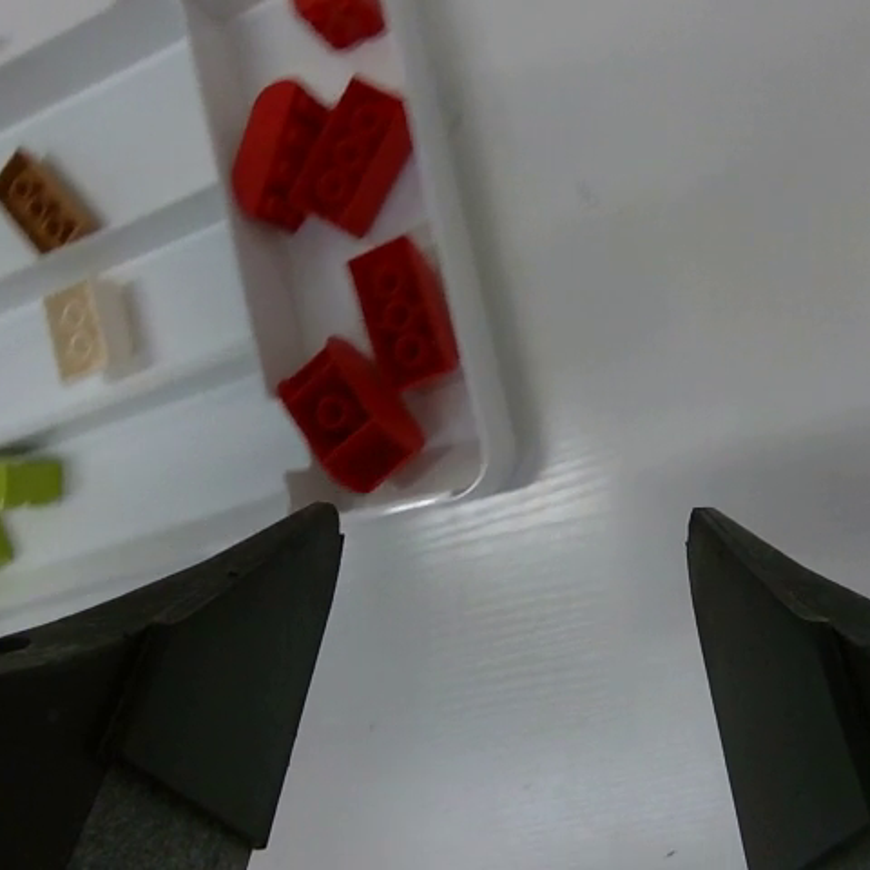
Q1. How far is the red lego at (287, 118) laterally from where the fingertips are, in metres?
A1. 0.107 m left.

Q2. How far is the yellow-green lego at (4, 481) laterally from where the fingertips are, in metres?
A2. 0.256 m left.

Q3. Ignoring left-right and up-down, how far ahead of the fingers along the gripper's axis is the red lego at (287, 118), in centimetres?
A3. 22.4 cm.

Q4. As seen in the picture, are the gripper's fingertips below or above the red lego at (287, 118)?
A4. Below.

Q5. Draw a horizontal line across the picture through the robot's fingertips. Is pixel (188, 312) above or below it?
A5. Above.

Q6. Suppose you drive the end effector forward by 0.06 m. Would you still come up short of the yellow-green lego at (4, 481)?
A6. Yes.

